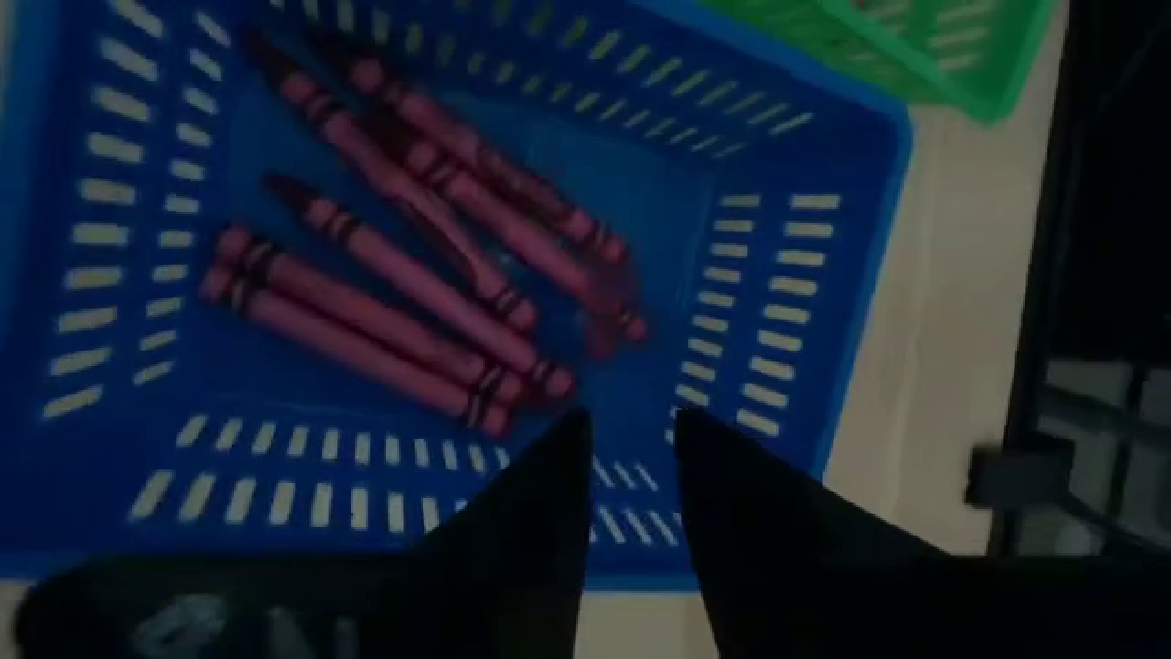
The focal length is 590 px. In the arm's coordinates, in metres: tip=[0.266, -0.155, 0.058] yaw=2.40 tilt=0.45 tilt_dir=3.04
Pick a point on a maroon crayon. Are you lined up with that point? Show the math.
Maroon crayon: pixel (352, 57)
Spot straight below the gripper: (551, 387)
Gap right in the image ~ -0.048 m
Gap up in the image ~ 0.079 m
Image right, in the arm's axes = (cos(yaw), sin(yaw)) = (cos(2.40), sin(2.40)) = (-0.737, 0.675)
Image up, in the arm's axes = (-sin(yaw), cos(yaw)) = (-0.675, -0.737)
Move = gap right * image right + gap up * image up = -0.048 * (-0.737, 0.675) + 0.079 * (-0.675, -0.737) = (-0.018, -0.091) m
Target = tip + move = (0.266, -0.155) + (-0.018, -0.091) = (0.248, -0.246) m
Length of the move = sqrt((-0.018)**2 + (-0.091)**2) = 0.093 m
Lined up (within 0.02 m)? 0.093 >= 0.02, so no
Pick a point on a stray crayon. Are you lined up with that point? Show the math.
Stray crayon: pixel (275, 268)
Spot straight below the gripper: (551, 387)
Gap right in the image ~ -0.067 m
Gap up in the image ~ 0.033 m
Image right, in the arm's axes = (cos(yaw), sin(yaw)) = (cos(2.40), sin(2.40)) = (-0.737, 0.675)
Image up, in the arm's axes = (-sin(yaw), cos(yaw)) = (-0.675, -0.737)
Move = gap right * image right + gap up * image up = -0.067 * (-0.737, 0.675) + 0.033 * (-0.675, -0.737) = (0.027, -0.070) m
Target = tip + move = (0.266, -0.155) + (0.027, -0.070) = (0.293, -0.225) m
Length of the move = sqrt(0.027**2 + (-0.070)**2) = 0.075 m
Lined up (within 0.02 m)? 0.075 >= 0.02, so no
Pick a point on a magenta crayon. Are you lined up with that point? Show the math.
Magenta crayon: pixel (229, 290)
Spot straight below the gripper: (551, 387)
Gap right in the image ~ -0.075 m
Gap up in the image ~ 0.027 m
Image right, in the arm's axes = (cos(yaw), sin(yaw)) = (cos(2.40), sin(2.40)) = (-0.737, 0.675)
Image up, in the arm's axes = (-sin(yaw), cos(yaw)) = (-0.675, -0.737)
Move = gap right * image right + gap up * image up = -0.075 * (-0.737, 0.675) + 0.027 * (-0.675, -0.737) = (0.037, -0.071) m
Target = tip + move = (0.266, -0.155) + (0.037, -0.071) = (0.303, -0.226) m
Length of the move = sqrt(0.037**2 + (-0.071)**2) = 0.080 m
Lined up (within 0.02 m)? 0.080 >= 0.02, so no
